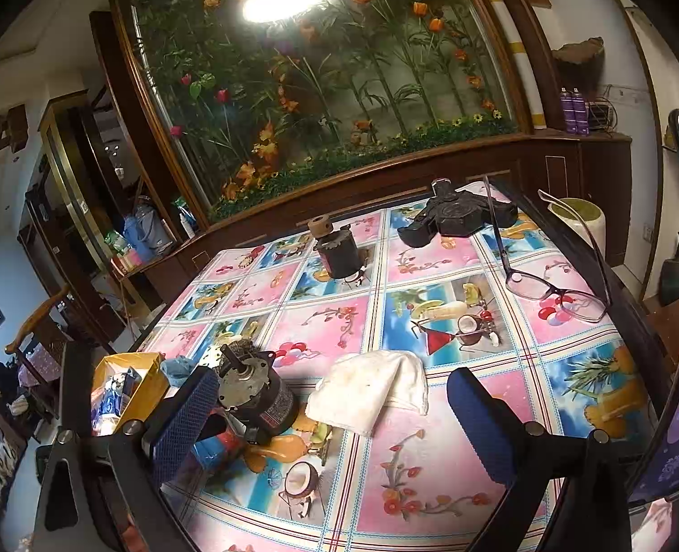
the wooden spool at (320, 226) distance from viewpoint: 39.4 cm
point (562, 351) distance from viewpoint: 17.8 cm
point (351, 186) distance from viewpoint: 123.4 cm
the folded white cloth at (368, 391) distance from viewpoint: 20.2 cm
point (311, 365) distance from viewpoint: 28.7 cm
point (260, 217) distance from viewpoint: 140.2 cm
